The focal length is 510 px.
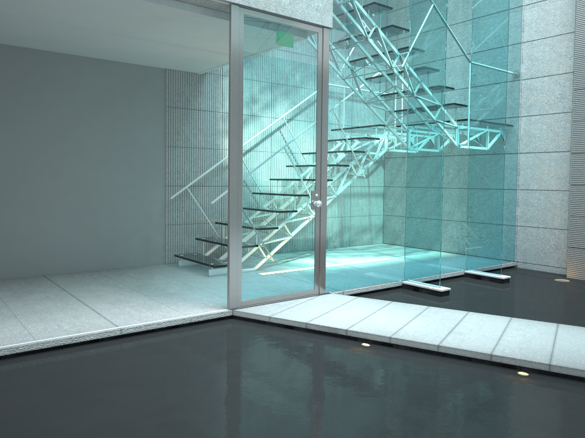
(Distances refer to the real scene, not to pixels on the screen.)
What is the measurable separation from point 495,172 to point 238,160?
2692 millimetres

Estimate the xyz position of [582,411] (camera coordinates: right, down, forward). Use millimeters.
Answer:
(1202, 797, 2147)

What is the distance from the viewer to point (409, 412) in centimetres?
212

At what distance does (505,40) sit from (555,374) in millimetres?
3344

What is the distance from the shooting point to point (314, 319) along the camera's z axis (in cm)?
326

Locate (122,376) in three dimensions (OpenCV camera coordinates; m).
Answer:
(-0.81, 0.75, 2.46)

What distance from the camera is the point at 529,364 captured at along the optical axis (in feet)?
8.42

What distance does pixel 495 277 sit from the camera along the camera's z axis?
4837 mm

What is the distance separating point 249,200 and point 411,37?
2158mm

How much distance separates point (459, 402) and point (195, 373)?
3.99 feet

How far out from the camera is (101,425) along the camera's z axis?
1.97m

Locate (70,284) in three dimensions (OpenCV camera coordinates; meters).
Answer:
(-1.83, 0.54, 4.23)

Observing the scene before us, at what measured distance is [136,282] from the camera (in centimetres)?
433

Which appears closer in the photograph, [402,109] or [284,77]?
[284,77]

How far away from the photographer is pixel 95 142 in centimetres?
478

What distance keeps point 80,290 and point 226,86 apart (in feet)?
8.91

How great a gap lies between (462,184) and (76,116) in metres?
3.73

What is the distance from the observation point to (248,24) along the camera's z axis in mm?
3420

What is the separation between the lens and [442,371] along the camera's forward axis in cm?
257

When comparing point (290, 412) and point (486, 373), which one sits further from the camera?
point (486, 373)

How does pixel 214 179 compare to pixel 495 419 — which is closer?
pixel 495 419

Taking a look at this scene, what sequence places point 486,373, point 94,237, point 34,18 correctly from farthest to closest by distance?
1. point 94,237
2. point 34,18
3. point 486,373

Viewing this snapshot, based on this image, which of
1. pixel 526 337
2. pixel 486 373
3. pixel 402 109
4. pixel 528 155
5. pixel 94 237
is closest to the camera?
pixel 486 373
